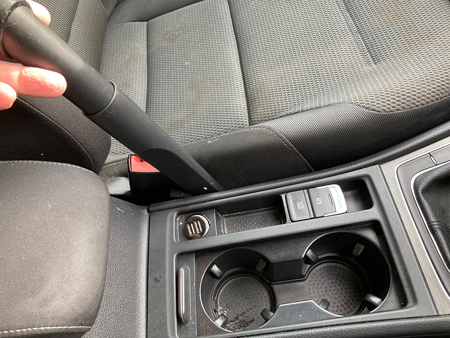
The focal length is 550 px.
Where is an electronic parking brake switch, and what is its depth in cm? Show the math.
Location: (317, 203)
Edge pixels: (287, 207), (344, 198)
Span in pixels = sqrt((344 - 287)**2 + (207 - 198)**2) = 58 px
Actual span ~ 5.8 cm
Distance = focal length * actual span / span in pixels = 550 * 5.8 / 58 = 55.0 cm
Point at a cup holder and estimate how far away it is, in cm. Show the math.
Location: (295, 283)
Edge pixels: (200, 294), (387, 269)
Span in pixels = sqrt((387 - 200)**2 + (294 - 269)**2) = 189 px
Actual span ~ 19.8 cm
Distance = focal length * actual span / span in pixels = 550 * 19.8 / 189 = 57.6 cm
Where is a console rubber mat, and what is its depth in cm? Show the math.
Location: (336, 287)
Edge pixels: (312, 269), (361, 306)
Span in pixels = sqrt((361 - 312)**2 + (306 - 269)**2) = 61 px
Actual span ~ 6.5 cm
Distance = focal length * actual span / span in pixels = 550 * 6.5 / 61 = 58.6 cm
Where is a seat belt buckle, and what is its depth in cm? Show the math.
Location: (147, 182)
Edge pixels: (128, 155), (162, 201)
Span in pixels = sqrt((162 - 128)**2 + (201 - 155)**2) = 57 px
Actual span ~ 6.0 cm
Distance = focal length * actual span / span in pixels = 550 * 6.0 / 57 = 57.9 cm
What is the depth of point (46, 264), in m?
0.46
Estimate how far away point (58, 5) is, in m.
0.63
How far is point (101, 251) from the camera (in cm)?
49.3
